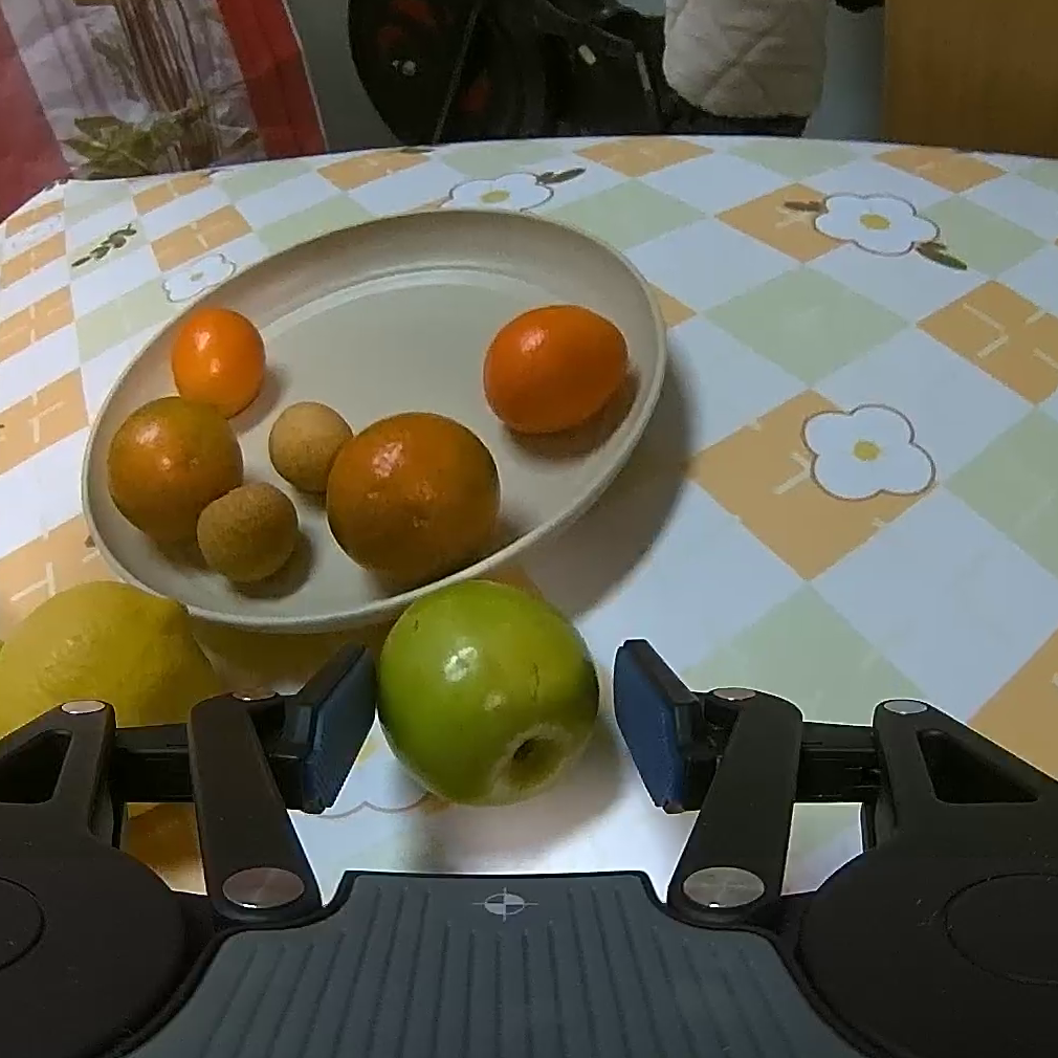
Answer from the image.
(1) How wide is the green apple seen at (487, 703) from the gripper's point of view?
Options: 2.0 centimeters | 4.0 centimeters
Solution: 4.0 centimeters
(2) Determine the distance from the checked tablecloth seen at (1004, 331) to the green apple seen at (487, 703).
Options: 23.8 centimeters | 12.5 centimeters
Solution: 23.8 centimeters
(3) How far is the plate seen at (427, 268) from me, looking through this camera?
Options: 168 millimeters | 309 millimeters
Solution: 309 millimeters
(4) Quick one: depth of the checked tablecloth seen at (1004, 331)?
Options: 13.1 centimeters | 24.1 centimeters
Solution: 24.1 centimeters
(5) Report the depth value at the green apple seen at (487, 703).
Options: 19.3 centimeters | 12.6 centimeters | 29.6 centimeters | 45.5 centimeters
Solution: 12.6 centimeters
